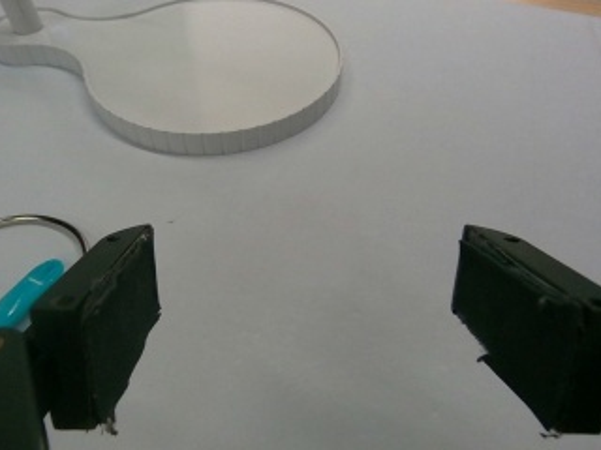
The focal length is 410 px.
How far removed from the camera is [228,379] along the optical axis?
15.5cm

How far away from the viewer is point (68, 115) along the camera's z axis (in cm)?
24.2

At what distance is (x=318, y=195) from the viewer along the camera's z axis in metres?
0.21

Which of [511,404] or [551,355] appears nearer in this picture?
[551,355]

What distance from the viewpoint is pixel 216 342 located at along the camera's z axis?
0.16m

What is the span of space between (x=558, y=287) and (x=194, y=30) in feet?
0.94

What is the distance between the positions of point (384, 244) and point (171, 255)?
100mm

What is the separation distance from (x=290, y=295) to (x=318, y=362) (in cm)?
3.1

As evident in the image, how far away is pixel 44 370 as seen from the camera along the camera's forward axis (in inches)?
2.30

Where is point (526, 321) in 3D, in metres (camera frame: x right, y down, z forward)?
(0.039, 0.017, 0.074)

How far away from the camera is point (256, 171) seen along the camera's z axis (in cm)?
22.1

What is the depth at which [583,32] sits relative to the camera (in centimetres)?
32.2

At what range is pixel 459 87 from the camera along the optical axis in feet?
0.90

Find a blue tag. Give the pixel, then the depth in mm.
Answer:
[14, 299], 161 mm

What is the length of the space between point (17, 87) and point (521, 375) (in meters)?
0.32

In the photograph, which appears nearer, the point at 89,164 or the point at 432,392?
the point at 432,392

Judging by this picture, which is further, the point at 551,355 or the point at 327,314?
the point at 327,314

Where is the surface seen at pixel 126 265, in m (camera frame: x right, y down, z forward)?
(-0.033, 0.008, 0.074)
